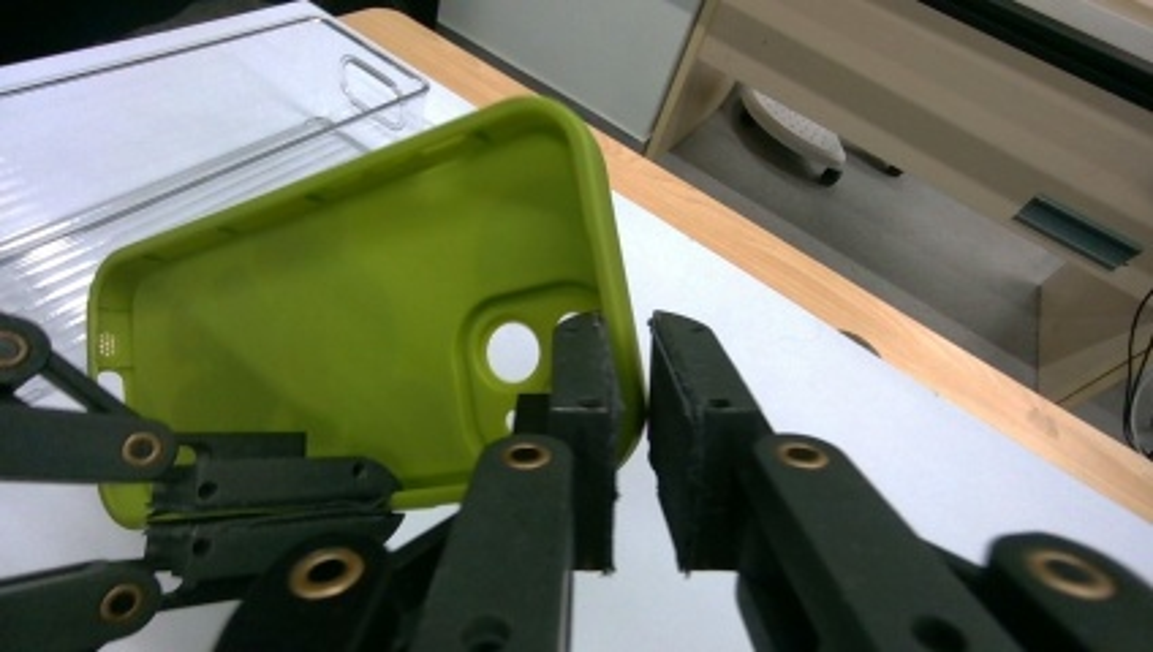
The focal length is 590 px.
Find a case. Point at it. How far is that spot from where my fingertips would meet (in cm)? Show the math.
Where the fingertips would meet: pixel (622, 359), depth ≈ 11.2 cm
Case: pixel (341, 313), depth ≈ 14.2 cm
Ahead = object depth - fingertip depth = 14.2 - 11.2 = 3.0 cm
Right of the fingertips ≈ -6.5 cm
Down from the fingertips ≈ -0.9 cm
Distance = √(ahead² + right² + down²) = √(3.0² + (-6.5)² + (-0.9)²) = 7.2 cm
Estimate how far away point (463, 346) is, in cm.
12.9
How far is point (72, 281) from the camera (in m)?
0.289
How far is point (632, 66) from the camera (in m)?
1.472
